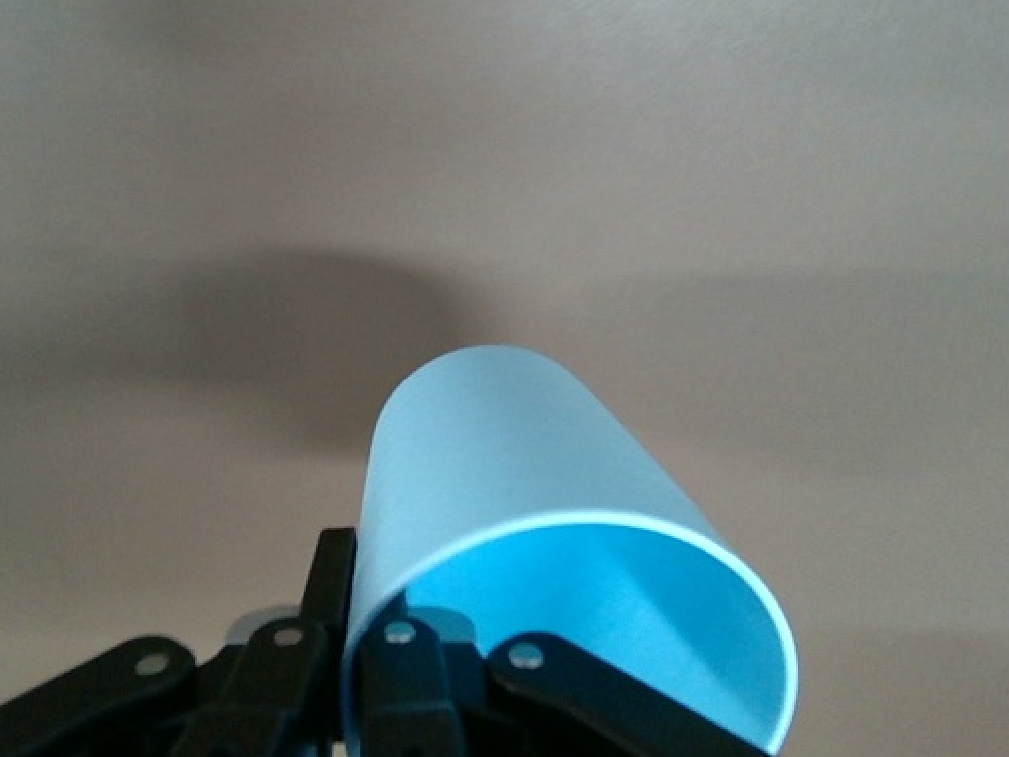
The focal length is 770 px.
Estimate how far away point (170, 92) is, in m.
0.24
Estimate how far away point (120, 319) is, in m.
0.27
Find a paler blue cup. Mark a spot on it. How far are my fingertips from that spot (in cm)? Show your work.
Where the fingertips would meet: at (364, 566), depth ≈ 16.4 cm
Paler blue cup: at (518, 512), depth ≈ 11.8 cm
Forward = object depth - fingertip depth = 11.8 - 16.4 = -4.6 cm
Right of the fingertips ≈ 2.7 cm
Down from the fingertips ≈ -2.5 cm
Distance = √(forward² + right² + down²) = √((-4.6)² + 2.7² + (-2.5)²) = 5.9 cm
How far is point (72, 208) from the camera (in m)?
0.25
